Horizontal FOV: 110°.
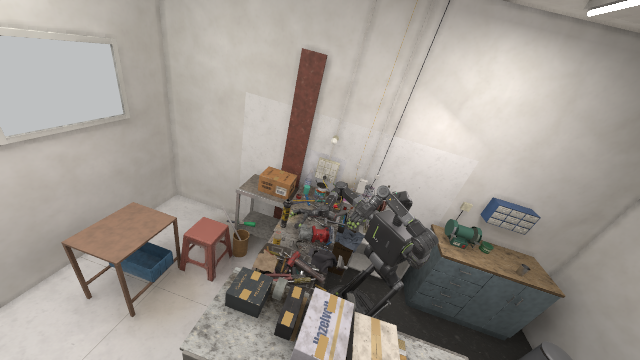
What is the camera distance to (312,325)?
101.4 centimetres

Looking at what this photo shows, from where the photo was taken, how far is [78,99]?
169.7cm

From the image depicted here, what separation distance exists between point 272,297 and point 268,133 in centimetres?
167.2

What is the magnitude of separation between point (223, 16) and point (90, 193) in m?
1.96

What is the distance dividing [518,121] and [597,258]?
151.2cm

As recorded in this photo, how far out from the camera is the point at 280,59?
204.3cm

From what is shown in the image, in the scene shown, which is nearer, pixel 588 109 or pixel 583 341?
pixel 588 109

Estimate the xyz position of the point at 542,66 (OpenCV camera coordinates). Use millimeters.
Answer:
(1641, -837, 1668)

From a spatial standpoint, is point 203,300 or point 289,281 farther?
point 203,300

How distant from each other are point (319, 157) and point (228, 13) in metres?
1.51

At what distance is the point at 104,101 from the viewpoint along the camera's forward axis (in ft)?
6.14

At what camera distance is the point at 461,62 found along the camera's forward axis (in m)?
1.76

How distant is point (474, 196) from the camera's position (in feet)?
7.24

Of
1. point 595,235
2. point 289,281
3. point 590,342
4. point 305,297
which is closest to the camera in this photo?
point 305,297

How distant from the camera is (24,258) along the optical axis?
169.0cm

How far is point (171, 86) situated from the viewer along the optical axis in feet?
7.87

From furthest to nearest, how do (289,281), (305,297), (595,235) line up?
(595,235)
(289,281)
(305,297)

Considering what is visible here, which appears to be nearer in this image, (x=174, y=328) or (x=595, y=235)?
(x=174, y=328)

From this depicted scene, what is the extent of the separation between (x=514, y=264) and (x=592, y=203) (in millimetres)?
832

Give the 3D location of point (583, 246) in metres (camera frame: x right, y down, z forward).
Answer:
(2.550, 0.644, 2.188)

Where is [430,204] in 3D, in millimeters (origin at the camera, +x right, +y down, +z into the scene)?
(1146, 254, 2344)

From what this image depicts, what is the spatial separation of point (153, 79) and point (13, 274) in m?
1.88

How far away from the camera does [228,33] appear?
204.3 centimetres
